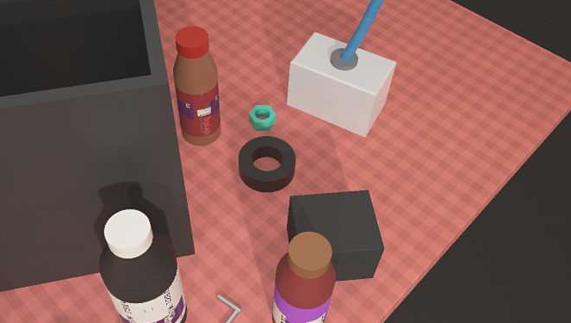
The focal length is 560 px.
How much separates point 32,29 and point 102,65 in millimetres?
76

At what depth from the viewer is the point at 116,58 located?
553mm

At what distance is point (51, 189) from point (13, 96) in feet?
0.285

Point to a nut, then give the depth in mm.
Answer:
(262, 113), 619 mm

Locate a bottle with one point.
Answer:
(196, 87)

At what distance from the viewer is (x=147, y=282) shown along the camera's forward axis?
38.3cm

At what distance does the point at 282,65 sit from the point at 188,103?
0.171m

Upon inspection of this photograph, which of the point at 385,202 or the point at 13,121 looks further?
the point at 385,202

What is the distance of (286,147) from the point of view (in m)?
0.574

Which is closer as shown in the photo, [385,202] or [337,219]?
[337,219]

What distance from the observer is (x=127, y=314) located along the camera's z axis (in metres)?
0.417

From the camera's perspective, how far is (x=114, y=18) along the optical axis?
51.6 cm

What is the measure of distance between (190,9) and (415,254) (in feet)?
1.402

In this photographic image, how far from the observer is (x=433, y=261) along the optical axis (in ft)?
1.742

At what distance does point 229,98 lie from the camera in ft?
2.092

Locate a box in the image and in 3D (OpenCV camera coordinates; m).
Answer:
[341,229], at (0.047, 0.057, 0.475)

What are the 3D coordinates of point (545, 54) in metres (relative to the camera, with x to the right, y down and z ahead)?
(0.320, -0.132, 0.709)

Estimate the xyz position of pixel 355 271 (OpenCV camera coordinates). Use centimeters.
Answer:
(6.1, 9.6, 49.6)

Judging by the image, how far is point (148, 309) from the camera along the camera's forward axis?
0.407 metres
